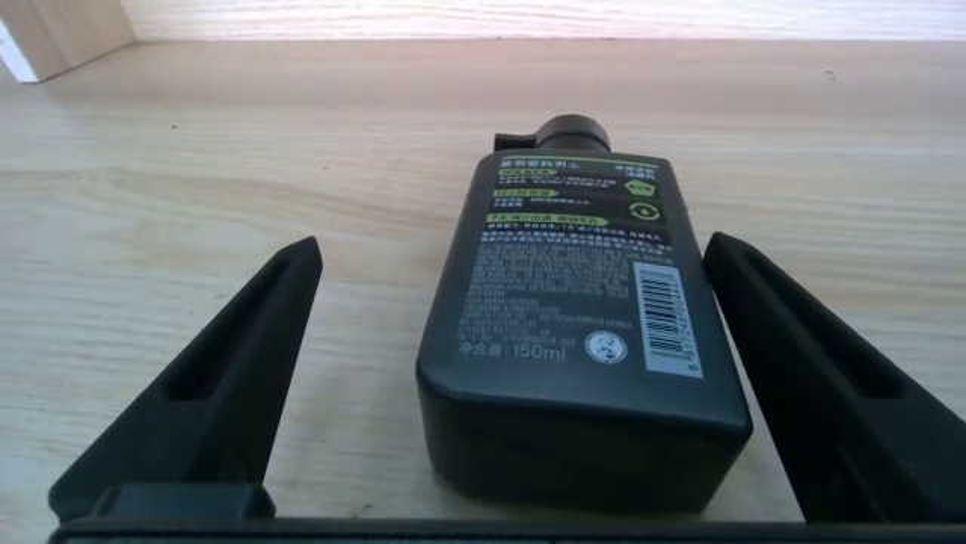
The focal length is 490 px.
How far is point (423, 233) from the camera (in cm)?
20.3
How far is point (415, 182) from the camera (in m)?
0.23
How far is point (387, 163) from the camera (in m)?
0.25
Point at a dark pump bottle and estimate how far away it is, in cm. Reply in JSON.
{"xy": [581, 398], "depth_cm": 8.8}
